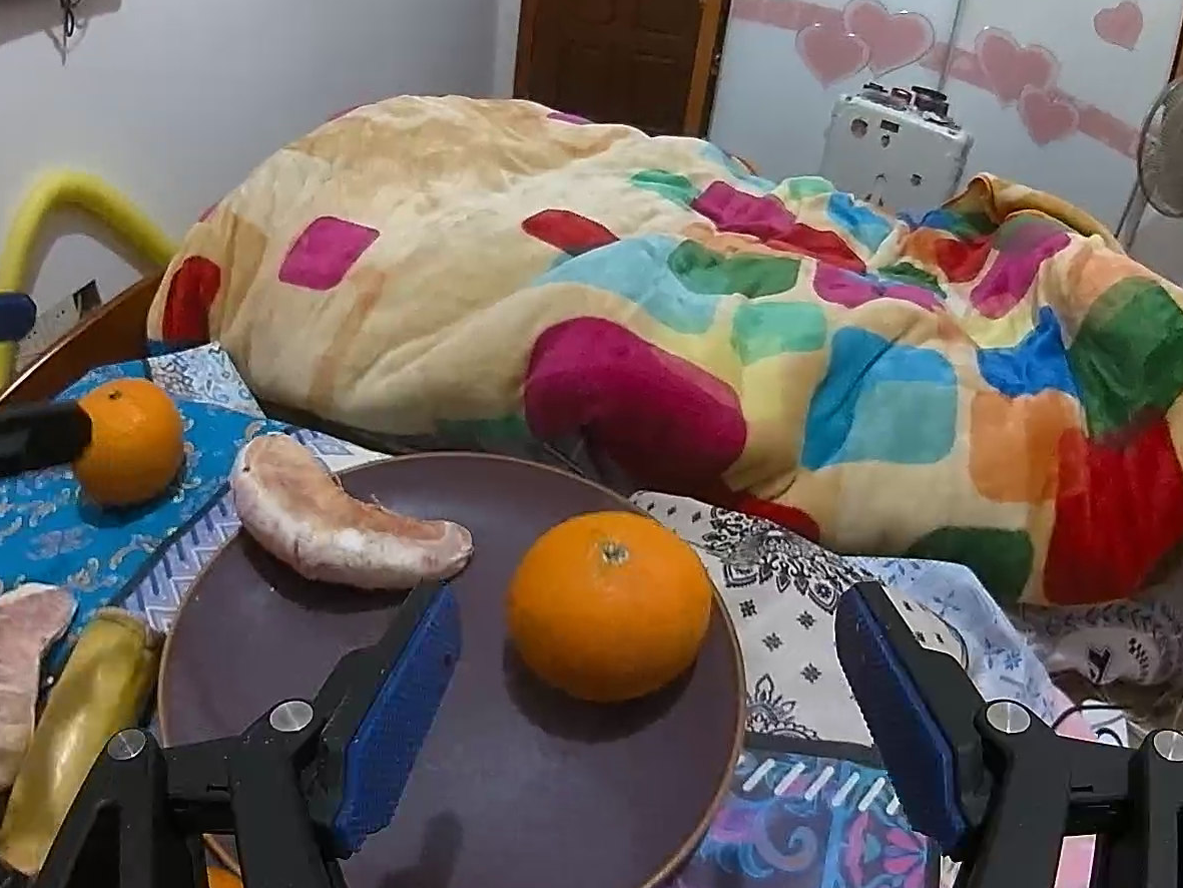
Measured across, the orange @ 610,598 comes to 2.4 inches.
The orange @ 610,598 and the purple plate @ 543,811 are 2.7 inches apart.
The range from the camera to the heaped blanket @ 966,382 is 18.0 inches.
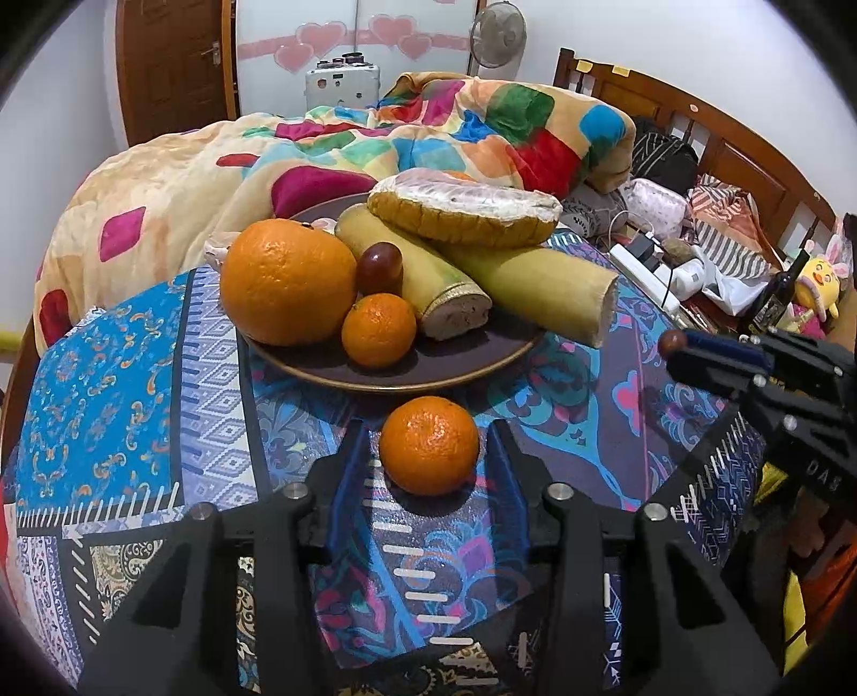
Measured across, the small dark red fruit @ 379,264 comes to 0.8 inches.
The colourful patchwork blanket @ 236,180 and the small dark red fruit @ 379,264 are 16.4 inches apart.
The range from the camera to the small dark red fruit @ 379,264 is 5.5 inches.
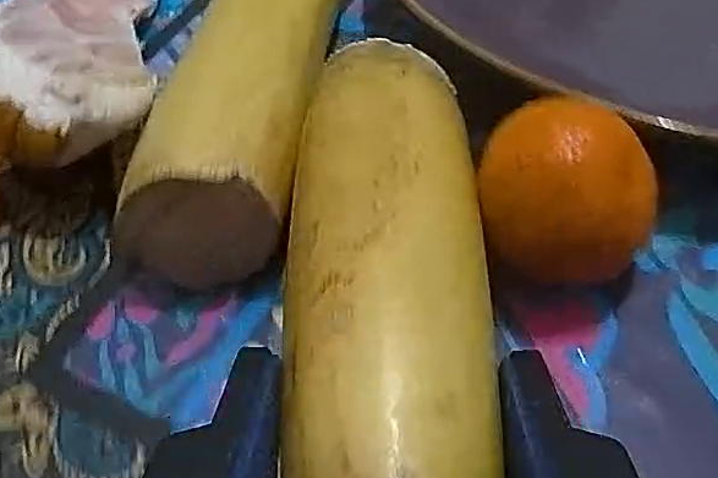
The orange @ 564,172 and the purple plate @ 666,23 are 3.9 inches apart.
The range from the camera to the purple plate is 8.1 inches.
